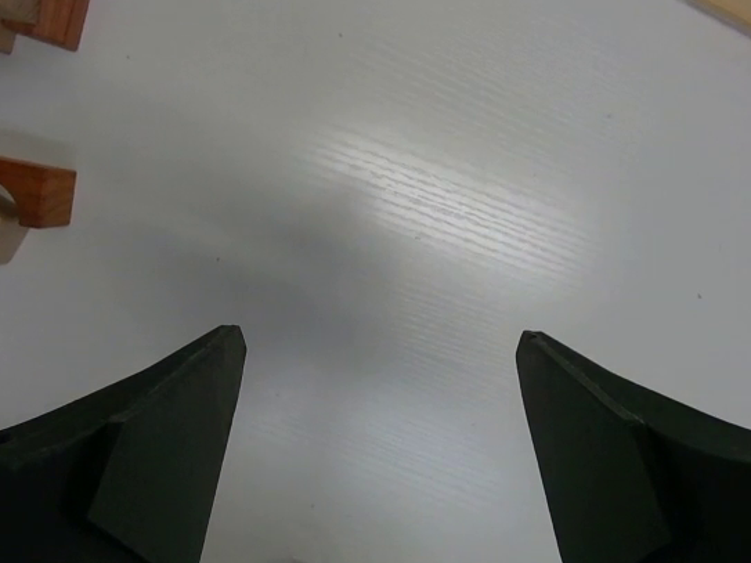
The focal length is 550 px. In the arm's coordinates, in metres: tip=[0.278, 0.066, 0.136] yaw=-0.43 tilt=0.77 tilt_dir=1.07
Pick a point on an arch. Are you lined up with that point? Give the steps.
Arch: at (3, 190)
Where the gripper would land, going straight down: (360, 278)
Offset right in the image ≈ -0.182 m
Offset up in the image ≈ 0.049 m
Image right, in the arm's axes = (cos(yaw), sin(yaw)) = (cos(-0.43), sin(-0.43)) = (0.909, -0.417)
Image up, in the arm's axes = (-sin(yaw), cos(yaw)) = (0.417, 0.909)
Move = offset right × image right + offset up × image up = -0.182 × (0.909, -0.417) + 0.049 × (0.417, 0.909) = (-0.145, 0.120) m
Goal = tip + move = (0.278, 0.066) + (-0.145, 0.120) = (0.133, 0.186) m
Distance to move = √((-0.145)² + 0.120²) = 0.188 m
Lined up (within 0.02 m)? 0.188 ≥ 0.02, so no
